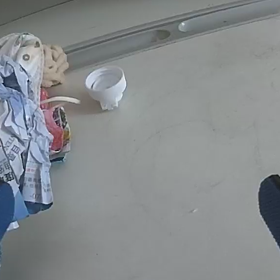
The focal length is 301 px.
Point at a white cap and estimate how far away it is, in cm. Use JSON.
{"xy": [106, 81], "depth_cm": 24.4}
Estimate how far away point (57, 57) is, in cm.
26.7
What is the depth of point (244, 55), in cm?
25.1
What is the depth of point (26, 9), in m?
0.45
